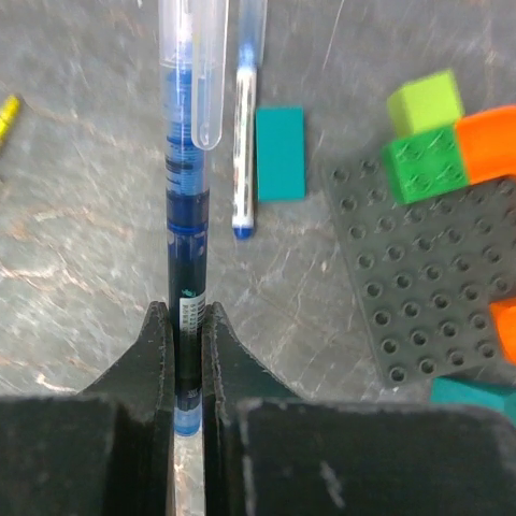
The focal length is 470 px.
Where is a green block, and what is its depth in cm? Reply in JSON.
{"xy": [425, 102], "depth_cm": 22.8}
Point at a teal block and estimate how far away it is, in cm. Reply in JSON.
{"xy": [466, 391], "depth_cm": 24.3}
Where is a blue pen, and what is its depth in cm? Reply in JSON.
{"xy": [200, 102], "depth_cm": 9.3}
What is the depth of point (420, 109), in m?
0.228
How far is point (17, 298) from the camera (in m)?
0.279
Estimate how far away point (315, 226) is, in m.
0.260
